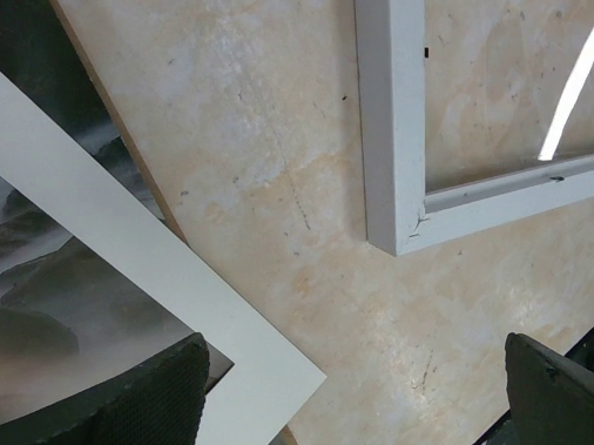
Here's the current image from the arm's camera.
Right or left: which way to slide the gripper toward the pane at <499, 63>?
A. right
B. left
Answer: A
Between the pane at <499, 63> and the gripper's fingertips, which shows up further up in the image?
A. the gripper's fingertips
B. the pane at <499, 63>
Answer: B
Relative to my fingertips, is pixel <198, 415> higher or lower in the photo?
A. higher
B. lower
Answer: B
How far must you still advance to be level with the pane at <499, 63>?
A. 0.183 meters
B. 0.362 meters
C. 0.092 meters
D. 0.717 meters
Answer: A
